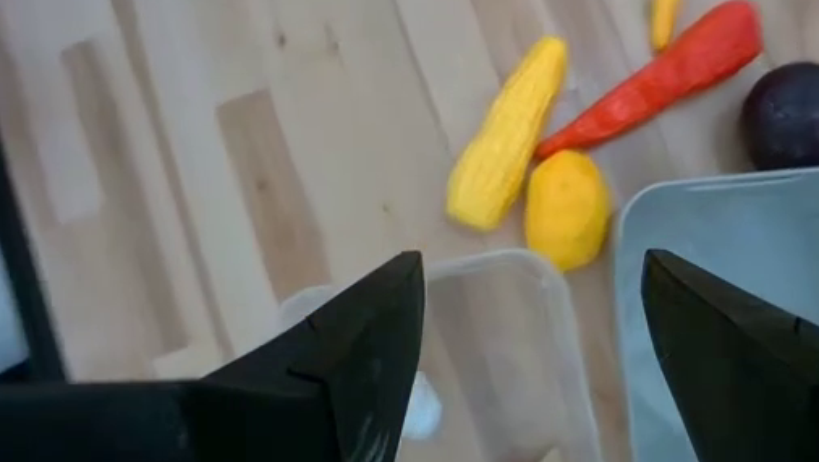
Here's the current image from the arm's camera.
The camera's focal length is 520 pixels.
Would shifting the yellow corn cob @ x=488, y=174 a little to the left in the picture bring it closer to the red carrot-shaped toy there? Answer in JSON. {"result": "no"}
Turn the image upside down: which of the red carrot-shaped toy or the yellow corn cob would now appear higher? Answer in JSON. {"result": "the yellow corn cob"}
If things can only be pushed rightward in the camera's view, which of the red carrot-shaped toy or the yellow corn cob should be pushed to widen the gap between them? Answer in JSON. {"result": "the red carrot-shaped toy"}
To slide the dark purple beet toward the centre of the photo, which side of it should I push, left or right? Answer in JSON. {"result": "right"}
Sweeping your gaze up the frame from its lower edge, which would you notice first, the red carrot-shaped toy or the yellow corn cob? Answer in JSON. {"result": "the yellow corn cob"}
